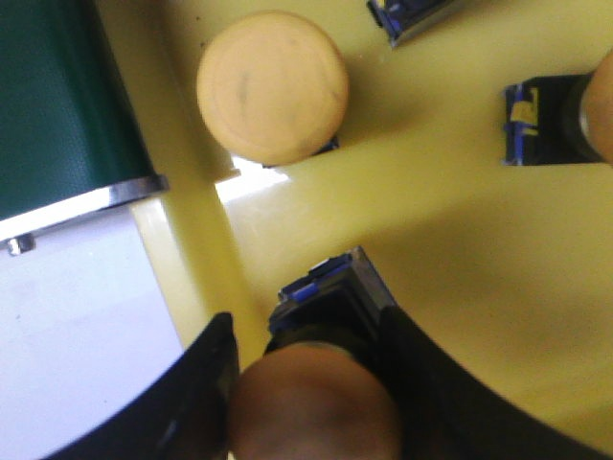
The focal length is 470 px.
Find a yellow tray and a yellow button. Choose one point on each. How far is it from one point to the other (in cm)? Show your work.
Yellow tray: pixel (492, 251), depth: about 19.4 cm
Yellow button: pixel (273, 86), depth: about 11.8 cm
Gap across the image: about 9.7 cm
Depth gap = 19.4 - 11.8 = 7.6 cm
Straight-line distance = sqrt(gap across the image^2 + depth gap^2) = sqrt(9.7^2 + 7.6^2) = 12.3 cm
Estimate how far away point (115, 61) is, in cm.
13.8
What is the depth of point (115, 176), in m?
0.129
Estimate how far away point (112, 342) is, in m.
0.208
